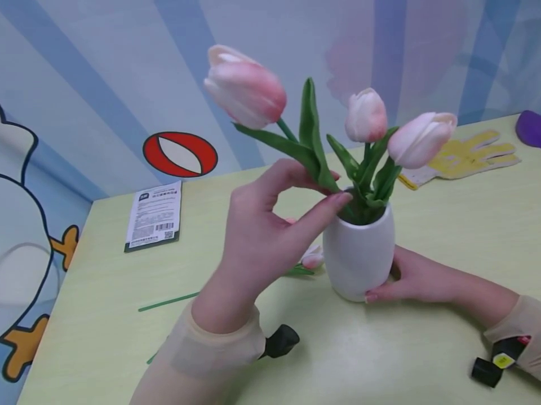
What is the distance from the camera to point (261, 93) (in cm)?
14.6

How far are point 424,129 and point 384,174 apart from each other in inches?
2.70

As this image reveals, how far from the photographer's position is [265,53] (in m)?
0.459

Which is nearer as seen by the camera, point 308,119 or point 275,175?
point 308,119

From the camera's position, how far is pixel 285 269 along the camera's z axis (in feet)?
0.796

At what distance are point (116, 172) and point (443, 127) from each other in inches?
24.77

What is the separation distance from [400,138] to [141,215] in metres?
0.571

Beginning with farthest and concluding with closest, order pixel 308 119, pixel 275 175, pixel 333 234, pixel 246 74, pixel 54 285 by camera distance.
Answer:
1. pixel 54 285
2. pixel 333 234
3. pixel 275 175
4. pixel 308 119
5. pixel 246 74

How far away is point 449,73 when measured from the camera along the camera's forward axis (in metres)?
0.502

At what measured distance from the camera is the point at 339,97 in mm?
520

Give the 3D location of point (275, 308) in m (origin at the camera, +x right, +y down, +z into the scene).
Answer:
(0.008, 0.184, 0.459)

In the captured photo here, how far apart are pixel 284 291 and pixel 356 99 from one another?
0.354m

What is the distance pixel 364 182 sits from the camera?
261 millimetres

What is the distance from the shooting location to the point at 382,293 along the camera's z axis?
1.155 feet

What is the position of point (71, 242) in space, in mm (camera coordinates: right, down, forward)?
(-400, 90, 625)

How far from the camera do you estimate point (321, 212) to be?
0.235 meters

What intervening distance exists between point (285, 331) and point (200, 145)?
42.4 centimetres

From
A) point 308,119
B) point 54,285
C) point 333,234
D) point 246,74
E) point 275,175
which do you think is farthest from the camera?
point 54,285

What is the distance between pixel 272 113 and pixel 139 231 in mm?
537

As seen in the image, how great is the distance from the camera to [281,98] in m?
0.155

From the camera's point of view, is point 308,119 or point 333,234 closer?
point 308,119

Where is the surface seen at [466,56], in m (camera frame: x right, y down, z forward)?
(0.345, -0.285, 0.486)
